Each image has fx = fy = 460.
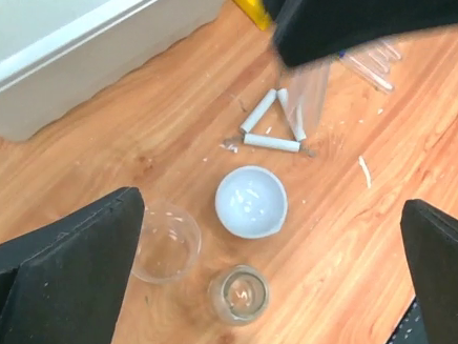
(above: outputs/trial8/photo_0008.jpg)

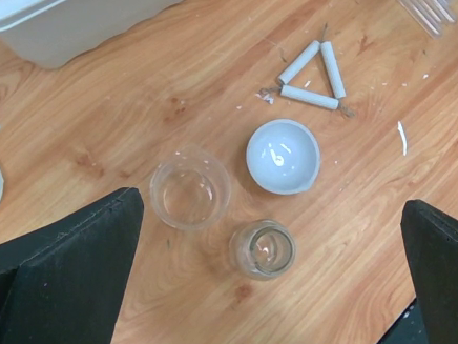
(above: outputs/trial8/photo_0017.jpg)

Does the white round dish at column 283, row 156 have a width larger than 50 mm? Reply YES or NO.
YES.
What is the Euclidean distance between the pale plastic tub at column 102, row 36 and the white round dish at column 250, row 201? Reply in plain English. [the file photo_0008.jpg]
Taking depth into account, the pale plastic tub at column 102, row 36 and the white round dish at column 250, row 201 are 185 mm apart.
